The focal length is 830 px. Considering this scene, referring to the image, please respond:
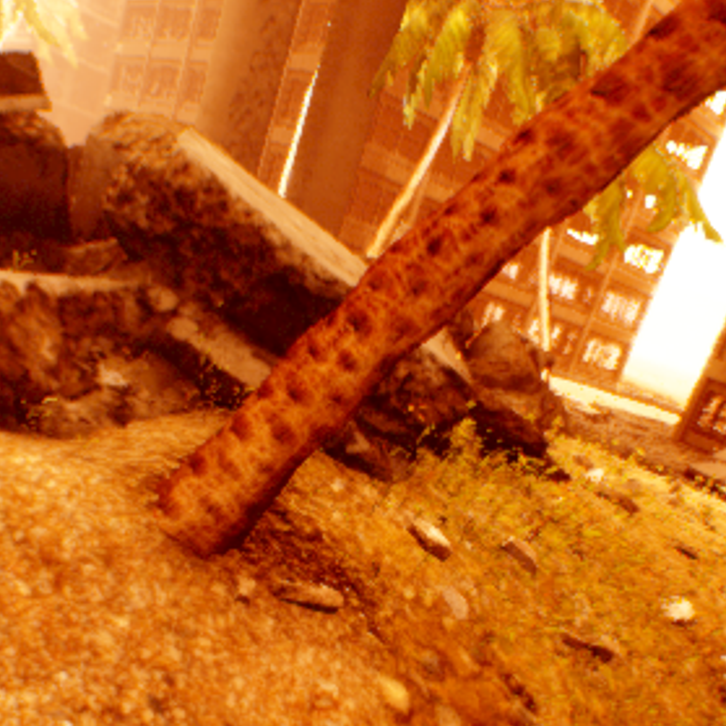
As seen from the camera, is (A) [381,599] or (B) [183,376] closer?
(A) [381,599]

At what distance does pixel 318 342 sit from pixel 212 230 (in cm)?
290

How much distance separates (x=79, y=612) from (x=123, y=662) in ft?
0.98

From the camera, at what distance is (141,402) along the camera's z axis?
5.65 metres

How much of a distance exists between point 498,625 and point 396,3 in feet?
67.5

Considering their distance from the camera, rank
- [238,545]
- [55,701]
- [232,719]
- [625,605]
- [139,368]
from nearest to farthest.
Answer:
1. [55,701]
2. [232,719]
3. [238,545]
4. [139,368]
5. [625,605]

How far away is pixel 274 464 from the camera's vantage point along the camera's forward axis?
13.3 ft

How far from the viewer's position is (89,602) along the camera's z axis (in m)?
3.60

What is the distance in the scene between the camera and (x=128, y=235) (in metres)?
6.73

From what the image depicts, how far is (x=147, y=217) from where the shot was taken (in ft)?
21.6

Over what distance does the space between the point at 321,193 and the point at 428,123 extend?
1754 cm

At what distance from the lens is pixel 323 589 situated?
14.0 ft

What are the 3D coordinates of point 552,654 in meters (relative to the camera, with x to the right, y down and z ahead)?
(1.33, 2.04, 5.51)

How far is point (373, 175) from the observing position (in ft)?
126

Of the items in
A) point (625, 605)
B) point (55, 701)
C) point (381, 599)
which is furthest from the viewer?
point (625, 605)

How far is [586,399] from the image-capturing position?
3565cm

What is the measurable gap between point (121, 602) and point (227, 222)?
3.45m

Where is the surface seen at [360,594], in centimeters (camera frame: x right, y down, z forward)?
(-2, 138, 474)

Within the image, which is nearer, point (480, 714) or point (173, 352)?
point (480, 714)

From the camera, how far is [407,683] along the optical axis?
4415 mm

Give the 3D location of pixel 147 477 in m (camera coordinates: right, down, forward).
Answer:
(-1.19, 0.65, 4.54)

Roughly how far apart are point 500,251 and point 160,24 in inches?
2062

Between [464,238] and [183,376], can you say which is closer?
[464,238]
